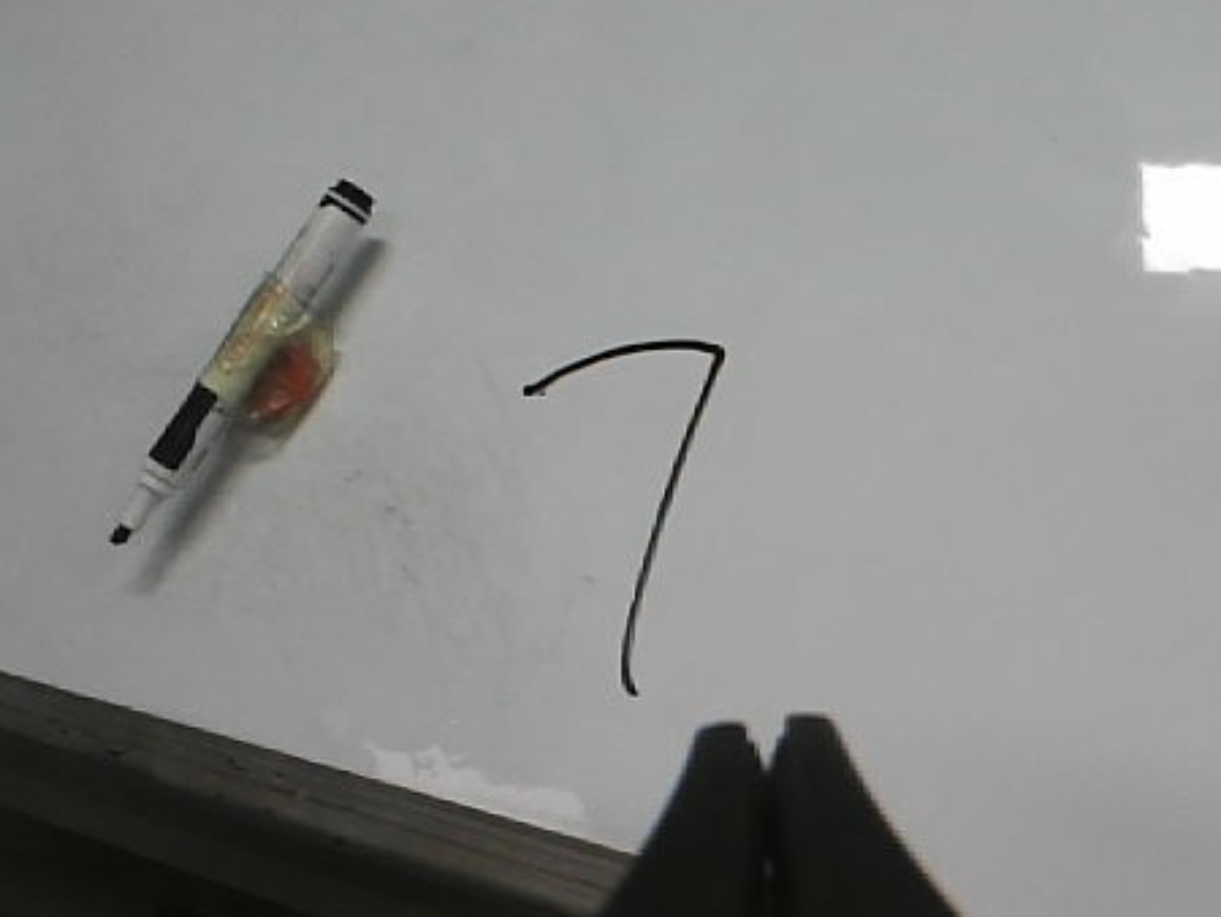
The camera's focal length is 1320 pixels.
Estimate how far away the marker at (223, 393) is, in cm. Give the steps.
Physical size ≈ 13.5 cm
Endpoints: (124, 542), (359, 190)
Apparent size = sqrt((359 - 124)^2 + (542 - 190)^2) = 423 px
Depth = focal length * physical size / apparent size = 1320 * 13.5 / 423 = 42.1 cm
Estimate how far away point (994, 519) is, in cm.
34.2
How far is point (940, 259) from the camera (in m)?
0.372
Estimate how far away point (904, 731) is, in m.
0.333
